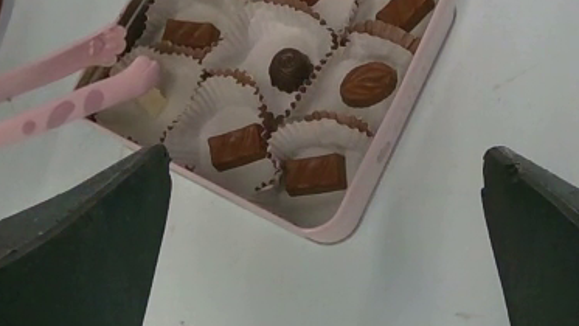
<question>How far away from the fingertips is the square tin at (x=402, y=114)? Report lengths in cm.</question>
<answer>Approx. 20.4 centimeters</answer>
